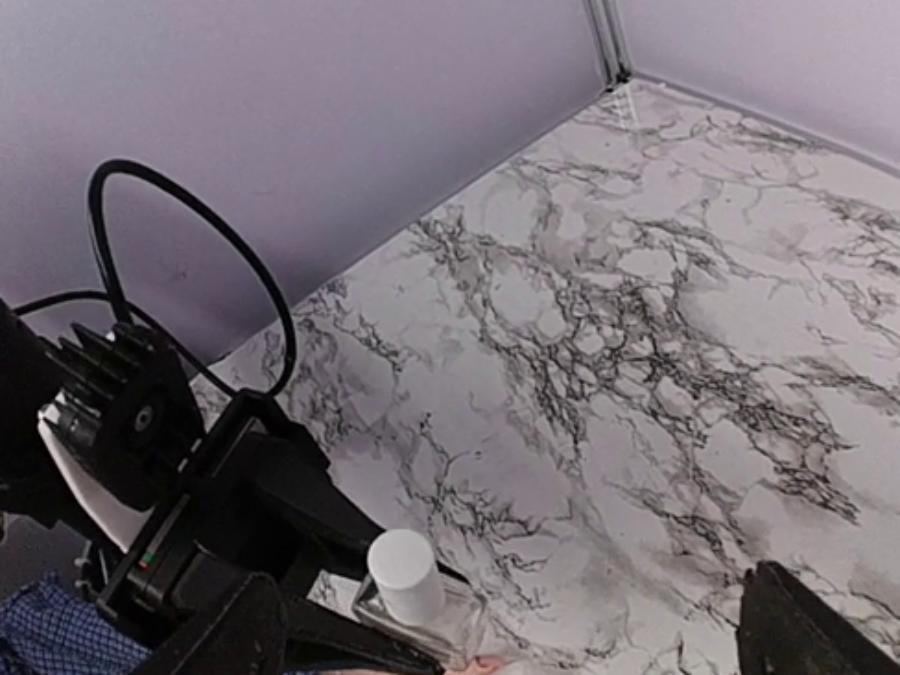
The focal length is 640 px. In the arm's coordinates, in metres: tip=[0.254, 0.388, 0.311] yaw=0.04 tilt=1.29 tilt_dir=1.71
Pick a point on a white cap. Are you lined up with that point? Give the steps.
White cap: pixel (402, 568)
Going straight down, the gripper lands: below the image
Gap right in the image ≈ -0.035 m
Gap up in the image ≈ 0.022 m
Image right, in the arm's axes = (cos(yaw), sin(yaw)) = (cos(0.04), sin(0.04)) = (0.999, 0.040)
Image up, in the arm's axes = (-sin(yaw), cos(yaw)) = (-0.040, 0.999)
Move = gap right × image right + gap up × image up = -0.035 × (0.999, 0.040) + 0.022 × (-0.040, 0.999) = (-0.036, 0.021) m
Goal = tip + move = (0.254, 0.388) + (-0.036, 0.021) = (0.218, 0.409) m
Length of the move = √((-0.036)² + 0.021²) = 0.042 m
Lined up (within 0.02 m)? 0.042 ≥ 0.02, so no
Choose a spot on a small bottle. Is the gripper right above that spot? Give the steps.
Small bottle: pixel (423, 607)
Going straight down, the gripper lands: below the image
Gap right in the image ≈ -0.037 m
Gap up in the image ≈ 0.019 m
Image right, in the arm's axes = (cos(yaw), sin(yaw)) = (cos(0.04), sin(0.04)) = (0.999, 0.040)
Image up, in the arm's axes = (-sin(yaw), cos(yaw)) = (-0.040, 0.999)
Move = gap right × image right + gap up × image up = -0.037 × (0.999, 0.040) + 0.019 × (-0.040, 0.999) = (-0.038, 0.018) m
Goal = tip + move = (0.254, 0.388) + (-0.038, 0.018) = (0.216, 0.406) m
Length of the move = √((-0.038)² + 0.018²) = 0.042 m
Lined up (within 0.02 m)? 0.042 ≥ 0.02, so no
